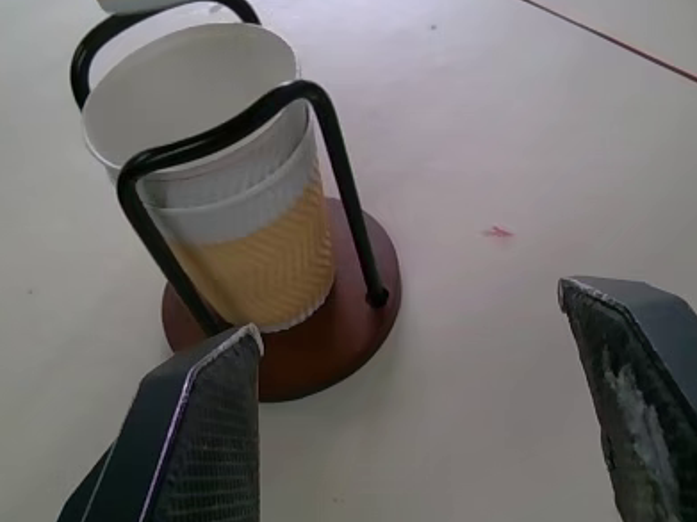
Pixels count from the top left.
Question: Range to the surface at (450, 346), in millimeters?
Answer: 265 mm

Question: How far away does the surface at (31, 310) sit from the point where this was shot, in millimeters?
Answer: 318 mm

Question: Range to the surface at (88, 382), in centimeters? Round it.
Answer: 29 cm

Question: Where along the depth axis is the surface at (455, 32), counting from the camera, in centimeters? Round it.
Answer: 39 cm

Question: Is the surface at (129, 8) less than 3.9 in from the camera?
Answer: no

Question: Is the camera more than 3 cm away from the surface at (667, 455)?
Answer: yes

